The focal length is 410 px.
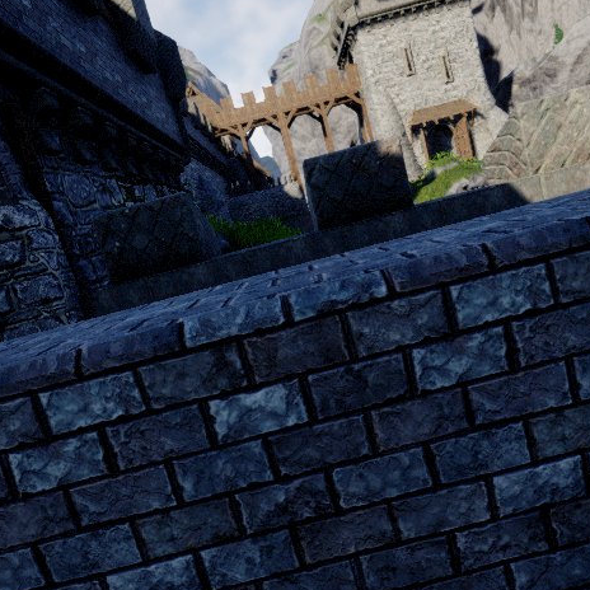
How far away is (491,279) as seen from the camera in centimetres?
142

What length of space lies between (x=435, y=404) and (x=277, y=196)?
124ft

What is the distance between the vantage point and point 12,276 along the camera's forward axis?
5.10 m

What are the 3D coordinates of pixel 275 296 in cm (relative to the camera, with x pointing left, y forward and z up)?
(7, 149, 0)

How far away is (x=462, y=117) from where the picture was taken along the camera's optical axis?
114 feet

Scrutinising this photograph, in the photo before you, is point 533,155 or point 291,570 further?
point 533,155

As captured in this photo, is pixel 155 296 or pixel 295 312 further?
pixel 155 296

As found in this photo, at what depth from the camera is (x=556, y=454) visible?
1.54m

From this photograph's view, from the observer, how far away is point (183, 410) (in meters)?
1.50

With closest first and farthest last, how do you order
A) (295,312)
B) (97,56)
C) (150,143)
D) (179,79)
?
(295,312) → (97,56) → (150,143) → (179,79)

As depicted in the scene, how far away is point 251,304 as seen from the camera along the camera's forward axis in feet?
4.86

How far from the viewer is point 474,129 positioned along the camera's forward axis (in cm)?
3475

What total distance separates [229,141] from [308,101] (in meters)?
14.3

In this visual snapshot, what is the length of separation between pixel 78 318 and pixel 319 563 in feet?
15.8

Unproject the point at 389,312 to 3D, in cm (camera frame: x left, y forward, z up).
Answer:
(-34, 144, -6)

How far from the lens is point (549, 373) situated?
1484 mm

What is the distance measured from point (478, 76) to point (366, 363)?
4095cm

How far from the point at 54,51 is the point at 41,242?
3027 mm

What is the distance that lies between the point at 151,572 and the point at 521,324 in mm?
1659

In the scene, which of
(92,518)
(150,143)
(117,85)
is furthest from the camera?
(150,143)

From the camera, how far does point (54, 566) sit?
1609mm

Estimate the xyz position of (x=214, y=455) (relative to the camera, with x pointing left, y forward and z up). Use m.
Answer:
(0.29, 1.53, -0.58)

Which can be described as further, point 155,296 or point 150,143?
point 150,143
